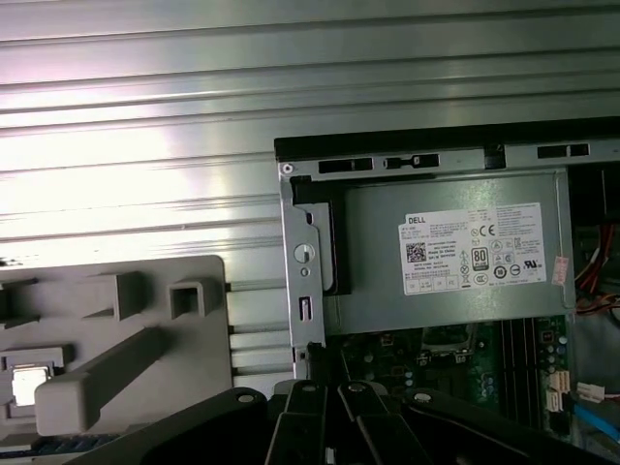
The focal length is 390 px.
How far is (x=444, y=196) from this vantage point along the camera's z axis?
20.2cm

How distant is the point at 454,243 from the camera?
20.3 cm

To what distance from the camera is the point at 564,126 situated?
0.193m

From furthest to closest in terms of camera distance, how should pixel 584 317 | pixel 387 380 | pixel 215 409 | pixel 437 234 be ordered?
pixel 584 317 > pixel 387 380 > pixel 437 234 > pixel 215 409

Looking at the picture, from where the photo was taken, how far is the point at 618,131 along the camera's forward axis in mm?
194

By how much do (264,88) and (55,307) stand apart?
278mm

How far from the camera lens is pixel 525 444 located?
0.263ft

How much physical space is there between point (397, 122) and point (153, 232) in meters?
0.249

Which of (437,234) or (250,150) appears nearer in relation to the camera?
(437,234)

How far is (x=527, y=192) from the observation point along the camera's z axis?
0.667 ft

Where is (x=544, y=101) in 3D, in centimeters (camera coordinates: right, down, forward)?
(22.3, -13.1, 35.8)

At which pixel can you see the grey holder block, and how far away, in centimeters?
[145,291], 35.1 centimeters

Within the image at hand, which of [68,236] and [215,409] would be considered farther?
[68,236]

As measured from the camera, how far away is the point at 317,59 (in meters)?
0.354

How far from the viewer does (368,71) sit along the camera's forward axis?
1.165 ft

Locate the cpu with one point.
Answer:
(27, 385)

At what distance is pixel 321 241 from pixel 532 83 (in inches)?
11.98

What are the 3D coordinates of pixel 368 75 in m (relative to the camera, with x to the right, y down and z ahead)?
(0.056, -0.153, 0.355)

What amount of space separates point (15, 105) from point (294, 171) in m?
0.322
